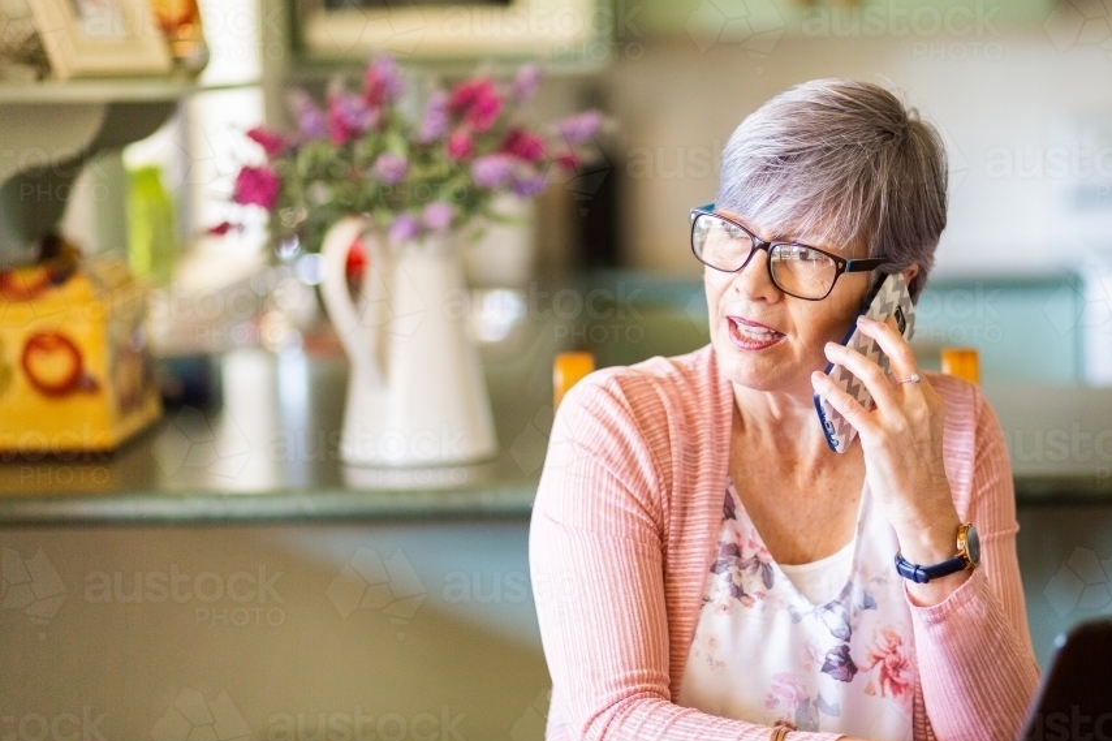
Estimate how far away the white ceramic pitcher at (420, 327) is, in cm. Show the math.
Edges: (364, 220), (392, 467)
True span: about 21.9 cm
Span in the image = sqrt((392 - 364)^2 + (467 - 220)^2) = 249 px
Focal length: about 3230 px
Distance = focal length * true span / span in the image = 3230 * 21.9 / 249 = 284.1 cm
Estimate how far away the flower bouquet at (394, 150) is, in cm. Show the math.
Edges: (237, 172), (602, 125)
True span: about 32.1 cm
Span in the image = sqrt((602 - 237)^2 + (172 - 125)^2) = 368 px
Distance = focal length * true span / span in the image = 3230 * 32.1 / 368 = 281.7 cm
